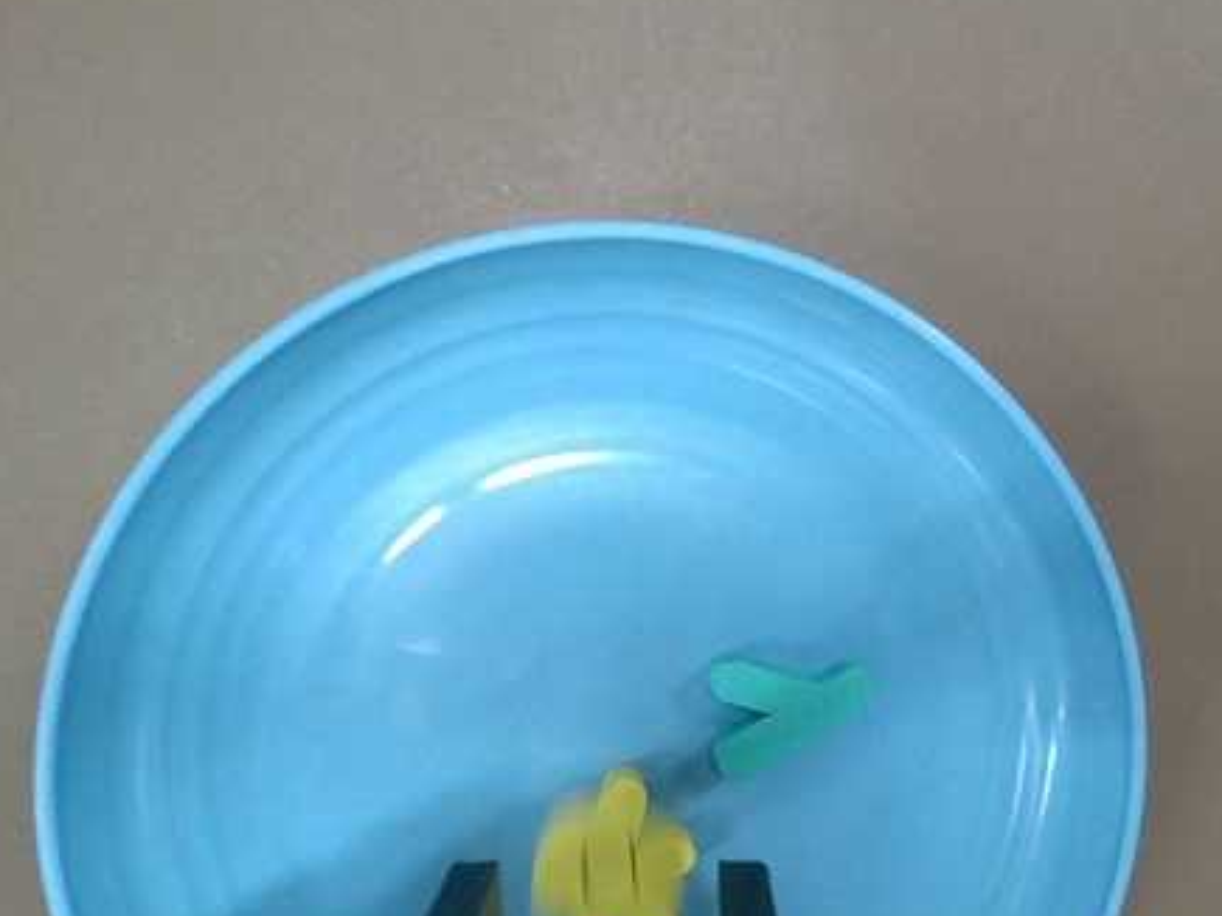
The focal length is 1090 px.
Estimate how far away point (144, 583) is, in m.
0.190
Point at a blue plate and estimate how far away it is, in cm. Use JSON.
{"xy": [425, 571], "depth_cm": 20.8}
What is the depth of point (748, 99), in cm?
21.4
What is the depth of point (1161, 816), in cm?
23.4
